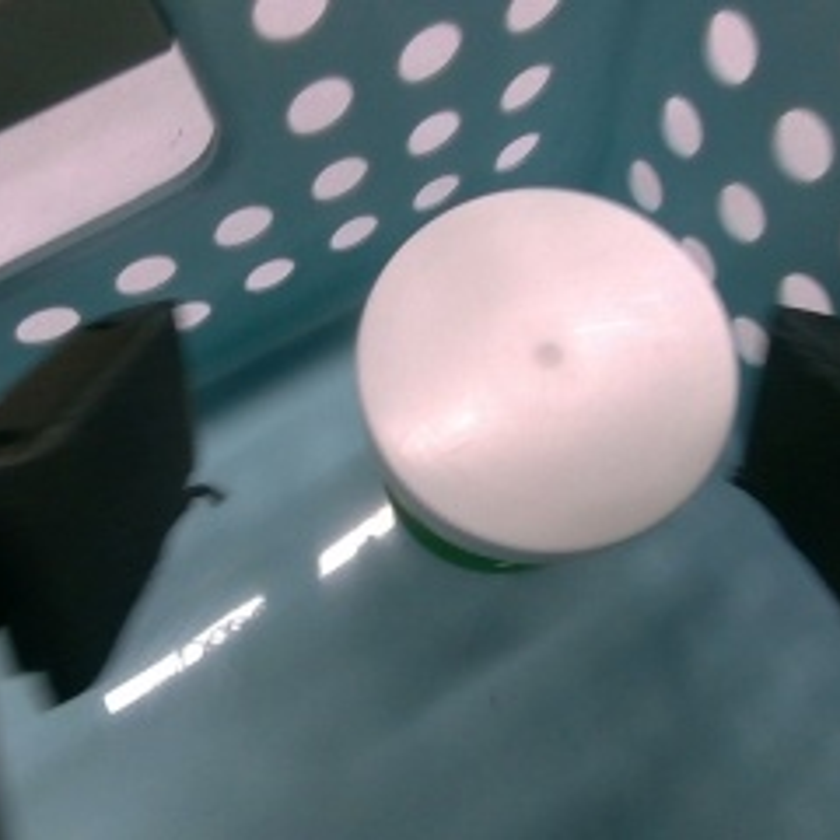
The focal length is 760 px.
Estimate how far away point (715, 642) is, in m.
0.126
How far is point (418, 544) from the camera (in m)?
0.130
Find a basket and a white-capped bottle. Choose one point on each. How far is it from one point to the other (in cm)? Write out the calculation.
Basket: at (799, 159), depth ≈ 9.0 cm
White-capped bottle: at (547, 397), depth ≈ 7.9 cm
Gap in the image plane ≈ 4.3 cm
Depth gap = 9.0 - 7.9 = 1.1 cm
Distance = √(gap in the image plane² + depth gap²) = √(4.3² + 1.1²) = 4.4 cm
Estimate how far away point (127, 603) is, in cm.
7.7
